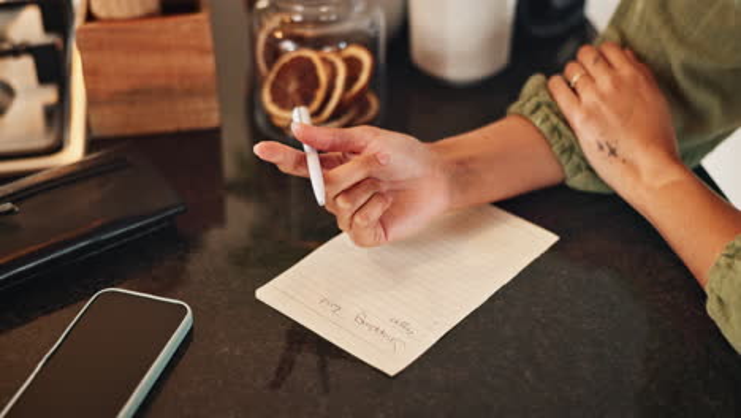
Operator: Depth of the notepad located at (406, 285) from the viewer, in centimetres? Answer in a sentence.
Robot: The range from the camera to the notepad located at (406, 285) is 91.3 centimetres.
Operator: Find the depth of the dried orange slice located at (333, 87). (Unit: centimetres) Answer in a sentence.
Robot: The range from the camera to the dried orange slice located at (333, 87) is 107.8 centimetres.
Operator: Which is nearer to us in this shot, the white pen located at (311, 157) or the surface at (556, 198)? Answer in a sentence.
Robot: Between the white pen located at (311, 157) and the surface at (556, 198), the one that comes first in depth is the white pen located at (311, 157).
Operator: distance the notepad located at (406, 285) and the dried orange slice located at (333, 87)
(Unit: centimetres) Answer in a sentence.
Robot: distance from the notepad located at (406, 285) to the dried orange slice located at (333, 87) is roughly 25.0 centimetres
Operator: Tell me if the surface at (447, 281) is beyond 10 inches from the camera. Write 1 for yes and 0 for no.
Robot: 1
